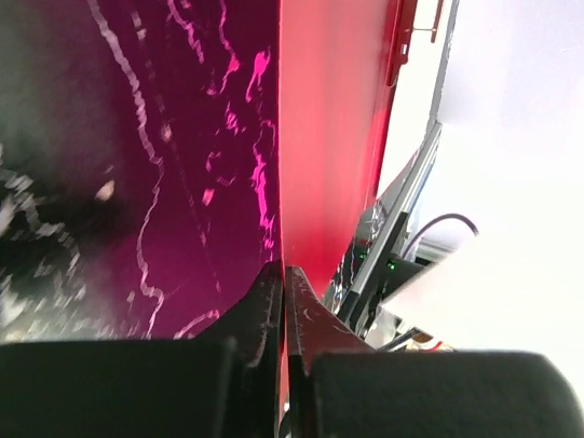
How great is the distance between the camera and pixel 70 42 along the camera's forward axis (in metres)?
0.094

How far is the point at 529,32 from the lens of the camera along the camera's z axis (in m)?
0.554

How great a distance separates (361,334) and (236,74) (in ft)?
0.355

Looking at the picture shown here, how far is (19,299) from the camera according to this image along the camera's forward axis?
0.332 feet

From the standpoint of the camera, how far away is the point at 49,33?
8.9 centimetres

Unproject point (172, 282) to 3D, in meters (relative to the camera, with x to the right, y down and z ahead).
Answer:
(-0.044, 0.023, 0.155)

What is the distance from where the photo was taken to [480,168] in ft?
2.405

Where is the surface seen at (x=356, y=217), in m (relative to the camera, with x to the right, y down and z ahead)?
(0.058, -0.001, 0.380)

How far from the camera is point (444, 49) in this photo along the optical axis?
541mm

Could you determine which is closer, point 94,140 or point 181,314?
point 94,140

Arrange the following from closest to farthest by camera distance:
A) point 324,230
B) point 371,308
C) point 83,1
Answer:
point 83,1, point 324,230, point 371,308

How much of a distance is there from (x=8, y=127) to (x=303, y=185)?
0.566ft

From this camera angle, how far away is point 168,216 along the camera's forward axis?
14.3 centimetres

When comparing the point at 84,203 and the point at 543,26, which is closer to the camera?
the point at 84,203

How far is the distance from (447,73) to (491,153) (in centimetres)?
16.4

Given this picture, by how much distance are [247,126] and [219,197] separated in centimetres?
3.1

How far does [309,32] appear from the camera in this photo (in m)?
0.199

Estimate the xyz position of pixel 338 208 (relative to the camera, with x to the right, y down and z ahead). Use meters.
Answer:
(0.035, -0.008, 0.321)

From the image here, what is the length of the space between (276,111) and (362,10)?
115 millimetres

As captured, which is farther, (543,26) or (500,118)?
(500,118)

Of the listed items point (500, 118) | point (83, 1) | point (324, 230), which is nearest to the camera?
point (83, 1)

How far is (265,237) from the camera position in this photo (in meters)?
0.216

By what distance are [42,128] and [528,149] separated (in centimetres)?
72.6
